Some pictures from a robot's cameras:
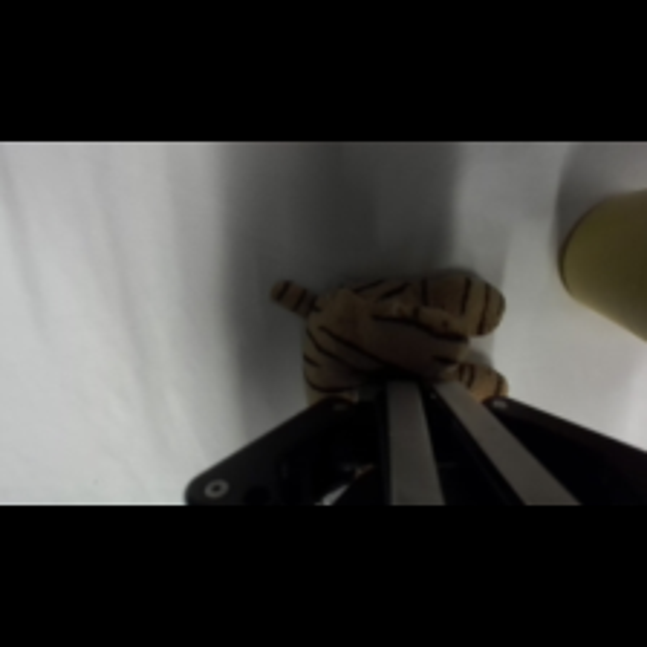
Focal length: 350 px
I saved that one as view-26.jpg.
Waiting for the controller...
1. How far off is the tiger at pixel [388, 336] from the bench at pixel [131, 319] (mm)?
129 millimeters
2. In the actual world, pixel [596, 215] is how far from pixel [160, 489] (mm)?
275 millimeters
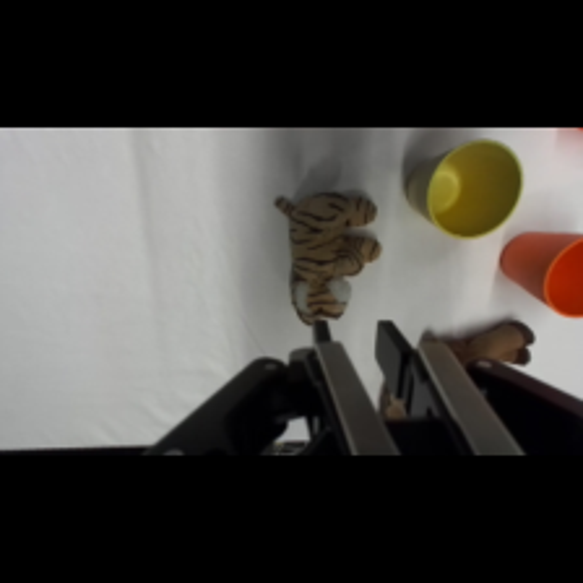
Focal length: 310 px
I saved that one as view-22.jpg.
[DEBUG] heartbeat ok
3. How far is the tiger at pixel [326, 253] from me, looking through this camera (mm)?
307 millimeters
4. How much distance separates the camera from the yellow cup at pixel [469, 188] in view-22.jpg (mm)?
329 millimeters
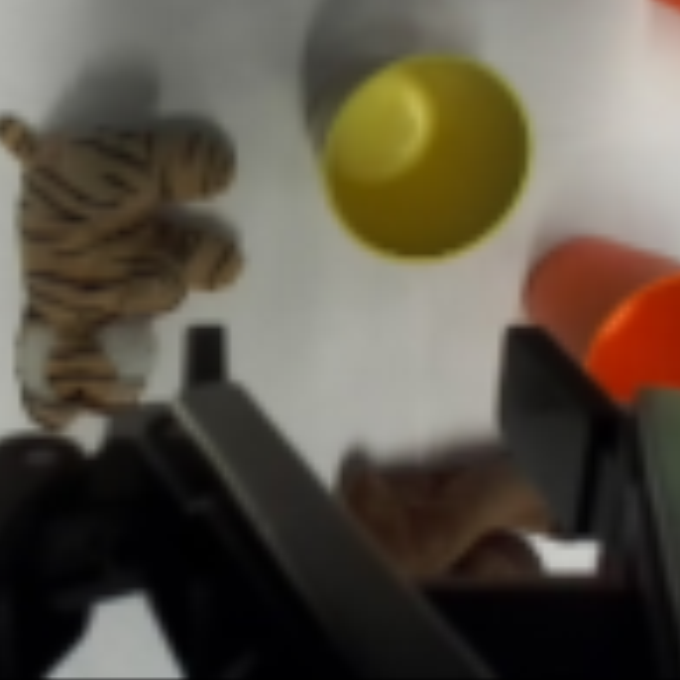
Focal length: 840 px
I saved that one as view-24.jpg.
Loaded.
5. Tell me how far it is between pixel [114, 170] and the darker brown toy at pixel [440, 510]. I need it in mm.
244 millimeters
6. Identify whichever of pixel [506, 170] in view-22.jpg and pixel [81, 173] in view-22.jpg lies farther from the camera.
pixel [81, 173] in view-22.jpg
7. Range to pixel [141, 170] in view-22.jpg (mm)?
333 millimeters
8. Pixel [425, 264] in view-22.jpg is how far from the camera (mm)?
372 millimeters
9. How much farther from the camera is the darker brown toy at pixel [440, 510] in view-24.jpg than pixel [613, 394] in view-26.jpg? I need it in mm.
238 millimeters
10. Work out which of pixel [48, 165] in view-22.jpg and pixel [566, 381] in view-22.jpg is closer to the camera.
pixel [48, 165] in view-22.jpg
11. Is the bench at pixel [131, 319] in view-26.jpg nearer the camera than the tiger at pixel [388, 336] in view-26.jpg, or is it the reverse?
the tiger
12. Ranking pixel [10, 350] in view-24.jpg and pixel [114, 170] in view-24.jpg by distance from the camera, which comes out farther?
pixel [10, 350] in view-24.jpg
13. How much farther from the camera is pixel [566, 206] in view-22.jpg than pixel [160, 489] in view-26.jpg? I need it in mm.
146 millimeters
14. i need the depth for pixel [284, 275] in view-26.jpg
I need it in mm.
173 millimeters
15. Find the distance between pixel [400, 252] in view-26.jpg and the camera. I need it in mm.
173 millimeters
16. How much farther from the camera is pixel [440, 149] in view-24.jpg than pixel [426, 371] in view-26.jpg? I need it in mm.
266 millimeters
